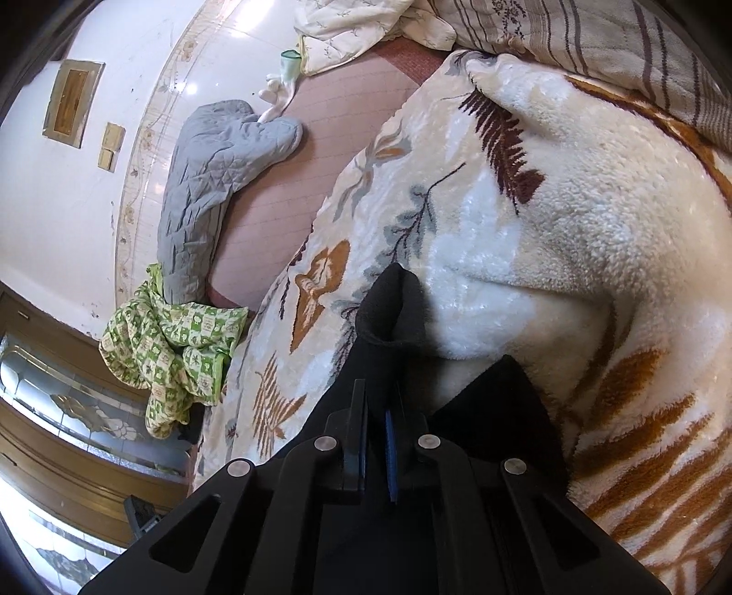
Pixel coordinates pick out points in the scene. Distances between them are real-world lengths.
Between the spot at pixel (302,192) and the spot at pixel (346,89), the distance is 20.6 cm.
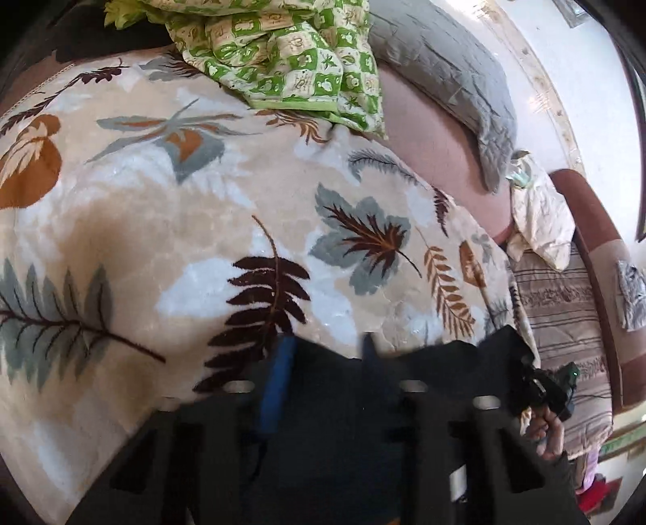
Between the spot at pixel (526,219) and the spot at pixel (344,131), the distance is 67.5 cm.
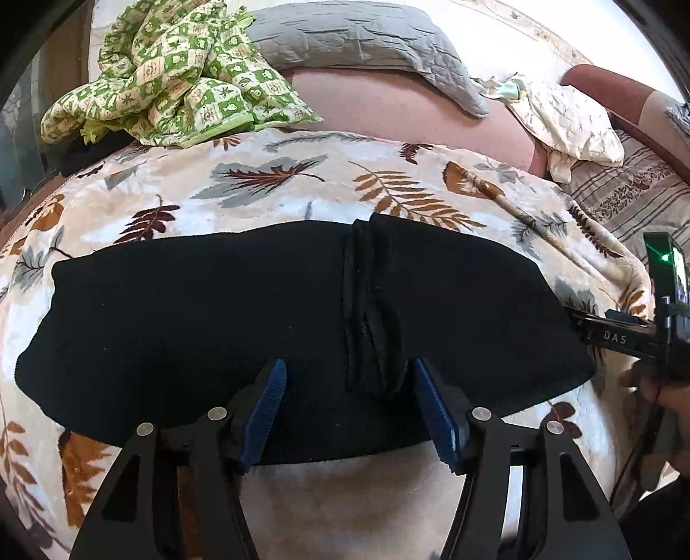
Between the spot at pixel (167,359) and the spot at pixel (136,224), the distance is 18.3 cm.
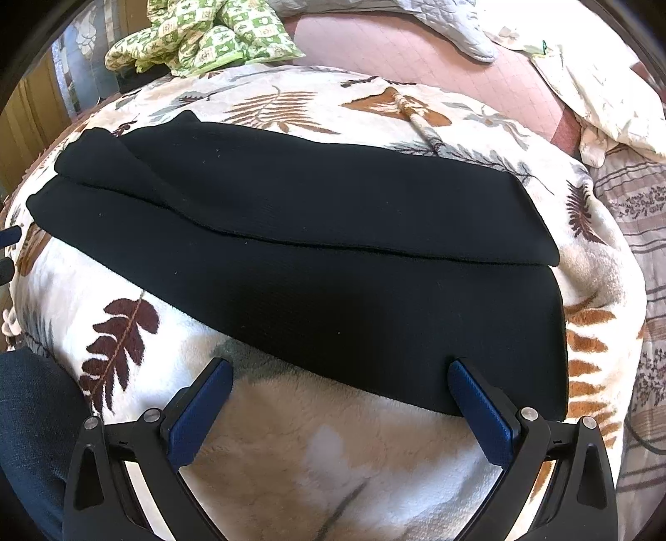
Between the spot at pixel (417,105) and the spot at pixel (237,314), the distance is 35.3 cm.
